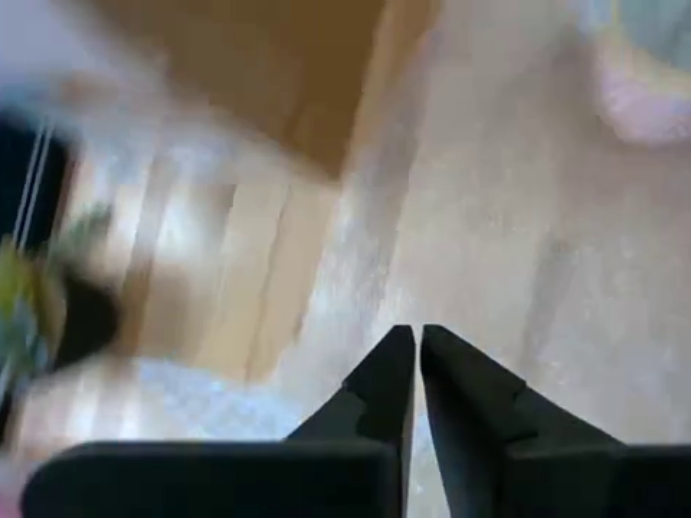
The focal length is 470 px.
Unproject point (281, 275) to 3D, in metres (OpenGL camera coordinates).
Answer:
(-0.048, -0.013, -0.356)

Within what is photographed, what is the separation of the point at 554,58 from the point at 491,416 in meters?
0.31

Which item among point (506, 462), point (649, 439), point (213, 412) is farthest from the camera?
point (213, 412)

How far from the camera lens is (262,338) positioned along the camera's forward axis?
1.169 feet

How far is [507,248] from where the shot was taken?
298mm

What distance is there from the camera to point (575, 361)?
10.85 inches

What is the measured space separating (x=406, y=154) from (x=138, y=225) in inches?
9.43

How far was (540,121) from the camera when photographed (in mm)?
298

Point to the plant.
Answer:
(12, 311)

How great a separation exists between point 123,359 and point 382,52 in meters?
0.32

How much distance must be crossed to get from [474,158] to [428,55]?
8.6 centimetres

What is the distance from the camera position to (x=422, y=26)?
0.34 metres

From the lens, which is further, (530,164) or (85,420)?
(85,420)

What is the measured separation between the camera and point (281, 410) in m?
0.34

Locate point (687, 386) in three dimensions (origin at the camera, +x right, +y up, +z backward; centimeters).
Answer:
(19.6, -7.3, -25.2)

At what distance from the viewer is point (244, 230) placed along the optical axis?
0.37m

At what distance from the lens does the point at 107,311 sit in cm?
40.5

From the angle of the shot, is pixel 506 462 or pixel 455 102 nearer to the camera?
pixel 506 462
